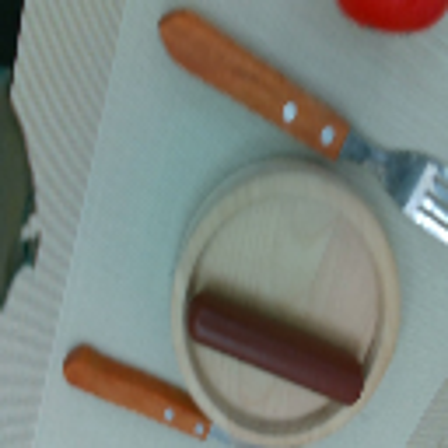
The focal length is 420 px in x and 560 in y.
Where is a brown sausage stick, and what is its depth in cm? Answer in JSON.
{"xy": [295, 355], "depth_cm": 25.7}
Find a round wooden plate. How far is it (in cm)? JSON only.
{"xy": [288, 239], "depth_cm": 24.6}
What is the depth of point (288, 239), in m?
0.246
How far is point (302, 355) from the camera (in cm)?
25.9
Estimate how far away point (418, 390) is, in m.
0.281
